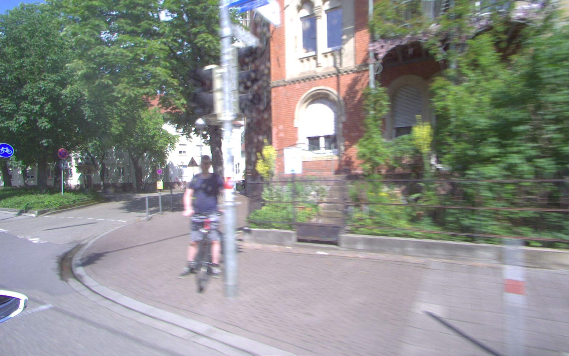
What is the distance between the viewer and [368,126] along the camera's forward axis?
8968mm

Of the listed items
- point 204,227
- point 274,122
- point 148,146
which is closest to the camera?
point 204,227

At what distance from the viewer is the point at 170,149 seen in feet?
128

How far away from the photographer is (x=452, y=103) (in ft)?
20.8

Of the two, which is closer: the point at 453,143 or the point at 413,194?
the point at 453,143

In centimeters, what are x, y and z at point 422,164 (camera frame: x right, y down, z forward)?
(394, -51, 834)

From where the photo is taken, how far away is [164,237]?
7.50 m

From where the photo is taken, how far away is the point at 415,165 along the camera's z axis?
8.29 meters

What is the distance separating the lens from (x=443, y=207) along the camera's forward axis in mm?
4746

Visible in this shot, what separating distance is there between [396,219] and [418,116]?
582 centimetres

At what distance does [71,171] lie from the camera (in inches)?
1883

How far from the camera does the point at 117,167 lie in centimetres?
4657

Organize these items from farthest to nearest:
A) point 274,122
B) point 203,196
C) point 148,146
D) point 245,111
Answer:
point 148,146
point 274,122
point 203,196
point 245,111

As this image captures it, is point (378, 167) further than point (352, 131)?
No

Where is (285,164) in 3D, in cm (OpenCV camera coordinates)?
(2, -75, 1235)

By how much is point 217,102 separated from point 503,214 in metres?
4.50

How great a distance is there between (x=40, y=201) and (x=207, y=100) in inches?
681

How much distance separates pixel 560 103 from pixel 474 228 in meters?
2.22

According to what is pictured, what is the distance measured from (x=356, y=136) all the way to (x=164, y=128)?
3824cm

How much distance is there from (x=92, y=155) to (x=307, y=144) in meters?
39.0

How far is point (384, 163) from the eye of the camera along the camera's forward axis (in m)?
8.27

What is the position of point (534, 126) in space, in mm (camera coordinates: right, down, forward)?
(4560, -998, 5311)

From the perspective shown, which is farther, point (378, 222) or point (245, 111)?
point (378, 222)
